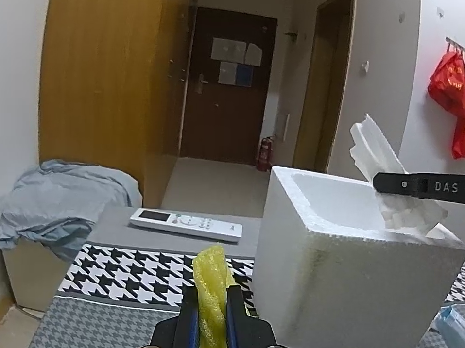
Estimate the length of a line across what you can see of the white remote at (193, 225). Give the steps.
Actual size ≈ 19.2 cm
Endpoints: (132, 215), (241, 234)
Size in the image = √((241 − 132)² + (234 − 215)²) = 111 px
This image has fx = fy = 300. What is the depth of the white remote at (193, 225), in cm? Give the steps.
Depth = focal length × actual size ÷ size in the image = 300 × 19.2 ÷ 111 = 51.9 cm
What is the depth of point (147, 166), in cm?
155.9
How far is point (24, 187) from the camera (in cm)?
115.8
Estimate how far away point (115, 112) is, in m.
1.312
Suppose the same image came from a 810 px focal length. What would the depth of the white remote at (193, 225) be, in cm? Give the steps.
Depth = focal length × actual size ÷ size in the image = 810 × 19.2 ÷ 111 = 140.1 cm
